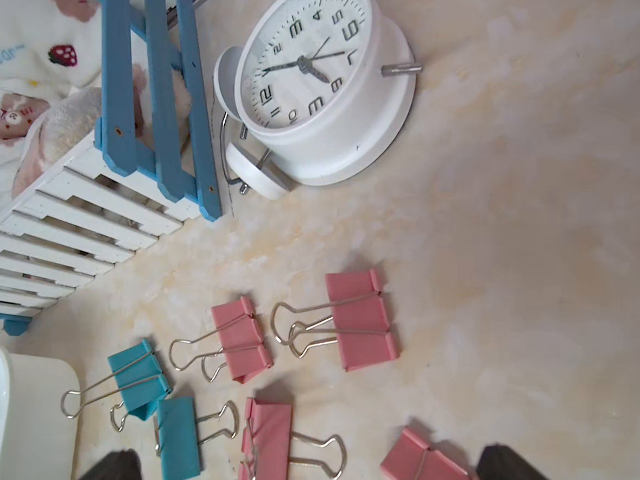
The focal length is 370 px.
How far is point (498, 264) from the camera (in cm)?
19.2
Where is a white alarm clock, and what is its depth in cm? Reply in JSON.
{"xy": [323, 102], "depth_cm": 21.4}
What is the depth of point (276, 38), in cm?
24.6
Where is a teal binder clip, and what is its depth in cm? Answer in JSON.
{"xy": [175, 418], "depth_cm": 25.5}
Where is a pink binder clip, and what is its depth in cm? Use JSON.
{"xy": [363, 339], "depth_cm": 21.0}
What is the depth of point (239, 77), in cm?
24.3
